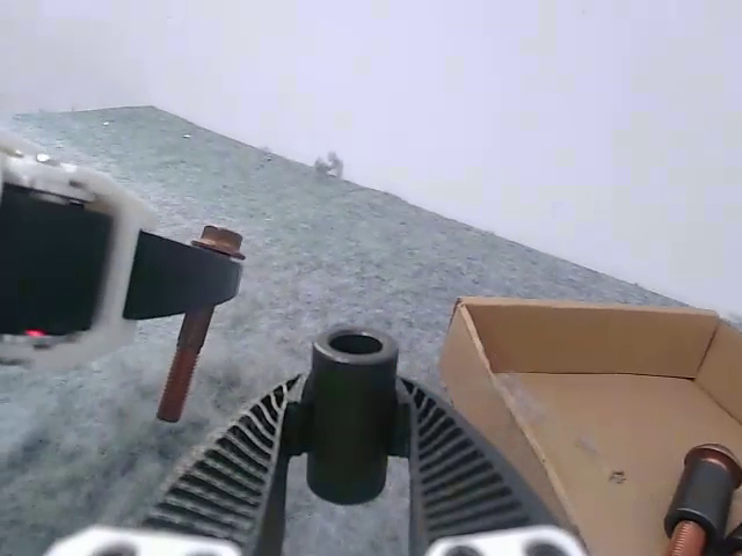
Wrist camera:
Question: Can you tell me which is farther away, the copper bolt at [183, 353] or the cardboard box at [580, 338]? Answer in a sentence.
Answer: Out of the copper bolt at [183, 353] and the cardboard box at [580, 338], the one further from the camera is the cardboard box.

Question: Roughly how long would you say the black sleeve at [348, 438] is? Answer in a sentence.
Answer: A ruler laid along the black sleeve at [348, 438] would read about 3.9 centimetres.

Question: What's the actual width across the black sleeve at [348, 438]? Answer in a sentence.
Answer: The black sleeve at [348, 438] is roughly 2.0 centimetres across.

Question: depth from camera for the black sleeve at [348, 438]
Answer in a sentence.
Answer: In camera coordinates, the black sleeve at [348, 438] has a depth of 11.2 centimetres.

